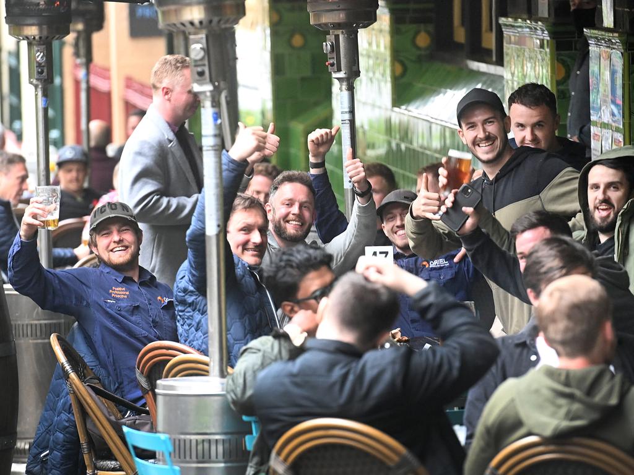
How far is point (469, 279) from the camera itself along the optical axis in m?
14.2

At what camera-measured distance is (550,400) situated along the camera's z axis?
297 inches

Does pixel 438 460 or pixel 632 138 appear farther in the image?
pixel 632 138

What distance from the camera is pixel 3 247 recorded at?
57.4ft

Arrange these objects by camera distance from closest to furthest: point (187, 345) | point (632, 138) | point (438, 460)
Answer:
point (438, 460)
point (187, 345)
point (632, 138)

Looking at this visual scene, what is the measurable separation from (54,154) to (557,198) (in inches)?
1432

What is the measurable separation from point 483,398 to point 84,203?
14522 millimetres

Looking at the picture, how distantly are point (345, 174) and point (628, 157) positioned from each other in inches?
115

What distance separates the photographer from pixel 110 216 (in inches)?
522

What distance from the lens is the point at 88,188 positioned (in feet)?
78.1

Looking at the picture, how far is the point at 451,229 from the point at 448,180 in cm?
20

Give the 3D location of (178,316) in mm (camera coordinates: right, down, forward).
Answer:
(-577, 328, 11578)

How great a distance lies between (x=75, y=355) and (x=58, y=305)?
2.71 feet

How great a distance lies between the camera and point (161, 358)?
1095cm

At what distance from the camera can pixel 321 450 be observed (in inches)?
315

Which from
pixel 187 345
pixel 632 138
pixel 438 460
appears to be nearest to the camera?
pixel 438 460

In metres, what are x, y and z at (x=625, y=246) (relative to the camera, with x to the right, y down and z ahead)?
(1.28, 0.04, 11.59)

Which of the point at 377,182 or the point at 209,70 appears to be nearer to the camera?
the point at 209,70

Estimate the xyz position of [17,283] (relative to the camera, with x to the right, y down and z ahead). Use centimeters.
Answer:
(-138, 21, 1287)

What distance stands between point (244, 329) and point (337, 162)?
16599mm

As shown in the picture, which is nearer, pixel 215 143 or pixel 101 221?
pixel 215 143

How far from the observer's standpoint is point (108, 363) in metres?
12.8

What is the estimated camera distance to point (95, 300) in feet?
42.5
